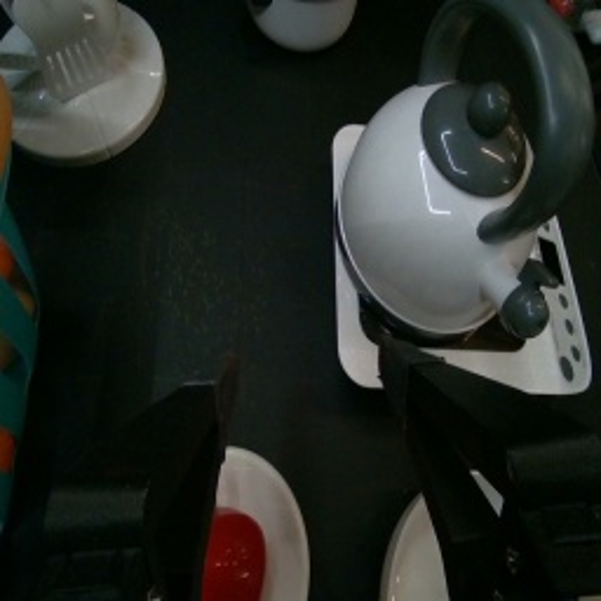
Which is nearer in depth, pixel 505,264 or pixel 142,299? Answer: Pixel 505,264 is closest.
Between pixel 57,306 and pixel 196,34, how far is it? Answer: About 22 cm, straight-line.
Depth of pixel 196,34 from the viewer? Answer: The camera is 33 cm from pixel 196,34.
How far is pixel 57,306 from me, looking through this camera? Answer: Around 25 cm.
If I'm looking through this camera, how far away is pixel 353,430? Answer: About 25 cm.
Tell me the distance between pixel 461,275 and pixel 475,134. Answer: The distance is about 5 cm.
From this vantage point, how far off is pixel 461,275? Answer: It's about 19 cm away.
